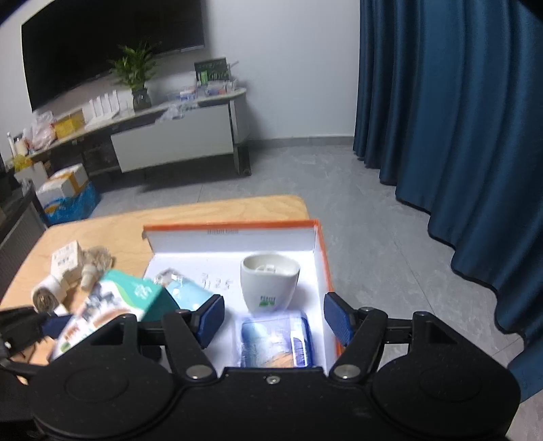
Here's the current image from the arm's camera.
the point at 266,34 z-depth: 109 cm
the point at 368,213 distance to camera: 102 cm
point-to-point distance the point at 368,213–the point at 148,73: 135 cm
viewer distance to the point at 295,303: 26 cm
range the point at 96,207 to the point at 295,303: 144 cm
